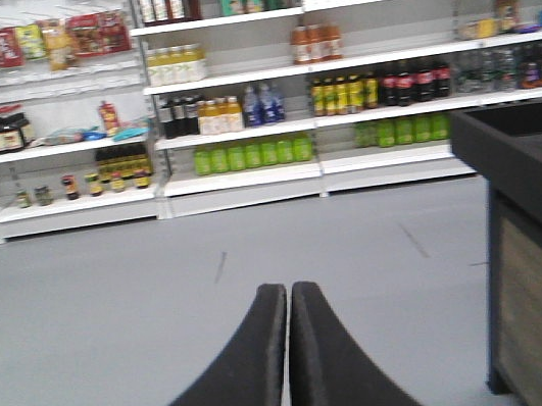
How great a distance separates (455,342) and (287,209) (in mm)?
1304

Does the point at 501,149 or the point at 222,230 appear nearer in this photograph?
the point at 501,149

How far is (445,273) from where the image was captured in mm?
1973

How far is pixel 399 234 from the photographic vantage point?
7.600 ft

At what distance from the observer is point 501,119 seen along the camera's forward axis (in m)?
0.96

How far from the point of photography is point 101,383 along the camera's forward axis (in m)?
1.67

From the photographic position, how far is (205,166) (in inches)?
114.60

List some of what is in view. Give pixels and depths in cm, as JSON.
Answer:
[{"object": "store shelves", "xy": [235, 68], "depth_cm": 288.0}]

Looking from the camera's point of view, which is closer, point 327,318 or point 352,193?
point 327,318

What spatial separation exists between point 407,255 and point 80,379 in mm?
1335

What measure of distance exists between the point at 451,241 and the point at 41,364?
1681 millimetres

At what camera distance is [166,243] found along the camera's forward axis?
2.58 meters

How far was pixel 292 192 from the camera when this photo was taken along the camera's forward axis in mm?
2816

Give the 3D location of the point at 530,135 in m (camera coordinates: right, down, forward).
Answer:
(0.488, -0.128, 0.942)

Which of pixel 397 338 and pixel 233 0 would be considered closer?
pixel 397 338

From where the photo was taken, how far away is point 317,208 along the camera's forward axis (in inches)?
105.96

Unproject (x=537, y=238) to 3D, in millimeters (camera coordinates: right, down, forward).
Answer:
(478, 63, 902)

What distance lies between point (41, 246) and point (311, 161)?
61.05 inches
